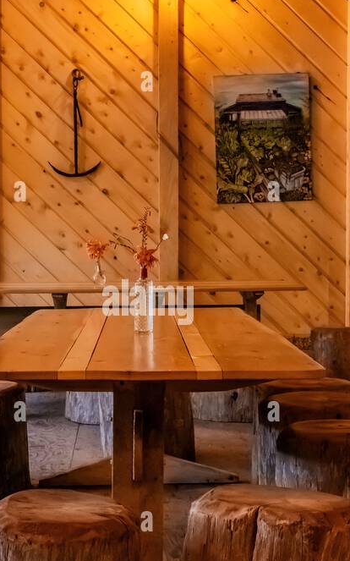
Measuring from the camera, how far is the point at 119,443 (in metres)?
3.14

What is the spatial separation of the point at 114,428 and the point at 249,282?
3.76 meters

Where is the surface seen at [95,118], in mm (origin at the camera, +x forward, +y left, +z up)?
(8399, 646, 1298)

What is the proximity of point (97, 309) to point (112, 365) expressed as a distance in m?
2.12

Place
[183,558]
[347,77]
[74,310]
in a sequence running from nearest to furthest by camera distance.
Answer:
[183,558] → [74,310] → [347,77]

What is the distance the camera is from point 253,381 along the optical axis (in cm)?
279

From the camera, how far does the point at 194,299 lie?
7.07m

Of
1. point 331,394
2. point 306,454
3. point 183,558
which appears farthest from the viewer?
point 331,394

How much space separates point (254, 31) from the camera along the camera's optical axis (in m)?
8.35

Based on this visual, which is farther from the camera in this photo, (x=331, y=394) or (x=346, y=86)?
(x=346, y=86)

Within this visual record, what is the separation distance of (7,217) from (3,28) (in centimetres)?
151

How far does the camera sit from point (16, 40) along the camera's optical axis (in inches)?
331

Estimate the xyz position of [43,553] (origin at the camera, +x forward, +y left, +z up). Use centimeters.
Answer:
(225, 29, -61)

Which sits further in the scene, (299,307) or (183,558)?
(299,307)

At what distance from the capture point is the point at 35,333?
3644 mm

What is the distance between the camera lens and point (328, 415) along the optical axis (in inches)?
152

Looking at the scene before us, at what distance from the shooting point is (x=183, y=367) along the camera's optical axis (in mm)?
2737

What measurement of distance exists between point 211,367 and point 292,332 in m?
5.71

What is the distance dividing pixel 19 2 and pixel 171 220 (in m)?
2.14

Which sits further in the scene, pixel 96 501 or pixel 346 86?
pixel 346 86

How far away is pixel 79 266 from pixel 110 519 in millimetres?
6100

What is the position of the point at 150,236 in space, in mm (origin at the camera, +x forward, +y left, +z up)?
(8063, 195, 340)

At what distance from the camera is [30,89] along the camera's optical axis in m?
8.41
